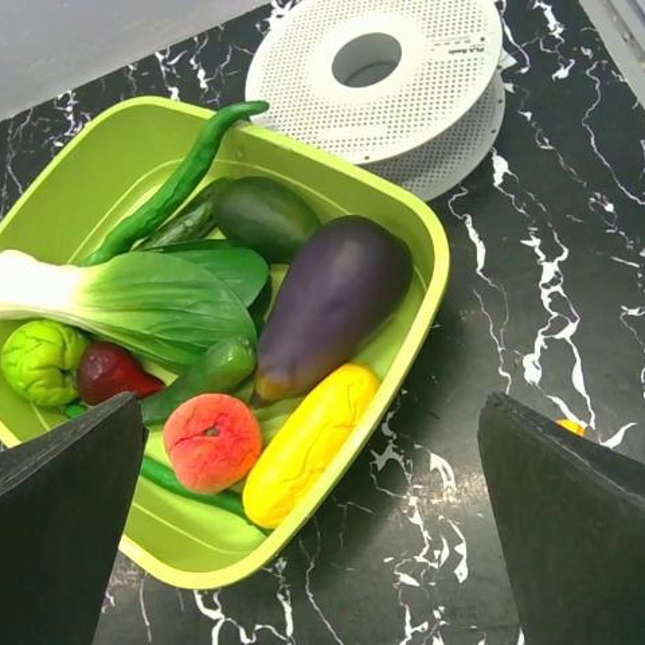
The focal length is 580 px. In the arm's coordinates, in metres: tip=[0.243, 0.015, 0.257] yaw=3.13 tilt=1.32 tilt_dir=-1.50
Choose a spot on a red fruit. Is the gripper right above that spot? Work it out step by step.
Red fruit: pixel (210, 426)
Going straight down, the gripper lands at: (437, 514)
Gap right in the image ≈ -0.130 m
Gap up in the image ≈ 0.054 m
Image right, in the arm's axes = (cos(yaw), sin(yaw)) = (cos(3.13), sin(3.13)) = (-1.000, 0.012)
Image up, in the arm's axes = (-sin(yaw), cos(yaw)) = (-0.012, -1.000)
Move = gap right · image right + gap up · image up = -0.130 · (-1.000, 0.012) + 0.054 · (-0.012, -1.000) = (0.129, -0.056) m
New position = tip + move = (0.243, 0.015) + (0.129, -0.056) = (0.372, -0.041) m
Length of the move = √(0.129² + (-0.056)²) = 0.141 m
Lined up (within 0.02 m)? 0.141 ≥ 0.02, so no
